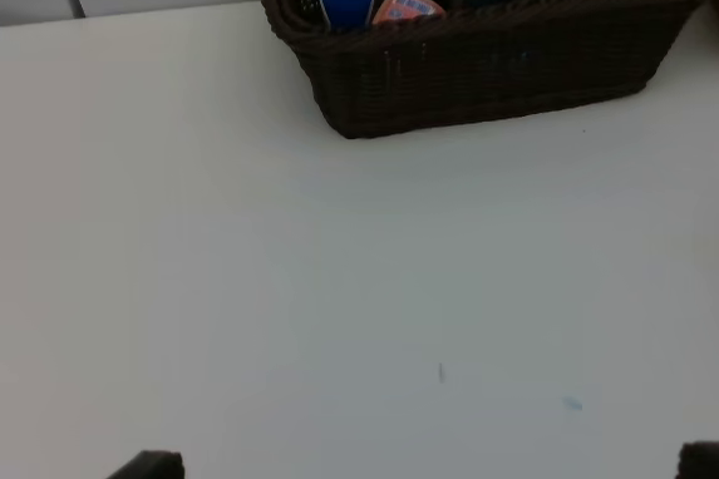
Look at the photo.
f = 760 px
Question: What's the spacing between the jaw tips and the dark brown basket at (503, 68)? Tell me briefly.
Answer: My estimate: 383 mm.

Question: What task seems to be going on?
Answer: The gripper may be about to pick something up or put something down at the table, but it isn't clear which, as its jaws look empty.

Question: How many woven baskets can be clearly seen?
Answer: There is one woven basket.

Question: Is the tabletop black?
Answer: No, the tabletop is white.

